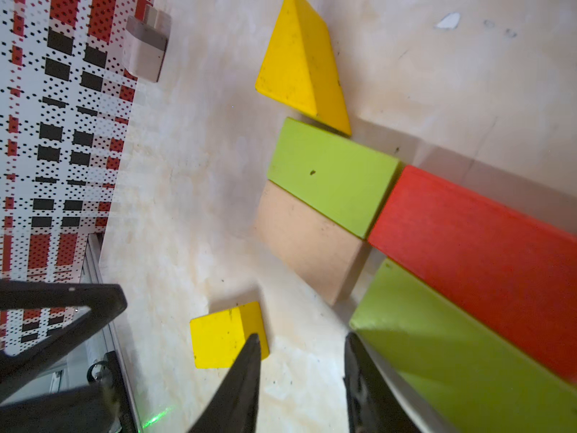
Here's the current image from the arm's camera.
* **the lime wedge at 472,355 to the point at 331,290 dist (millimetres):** 47
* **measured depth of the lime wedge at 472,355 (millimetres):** 68
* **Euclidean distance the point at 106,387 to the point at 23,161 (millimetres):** 419
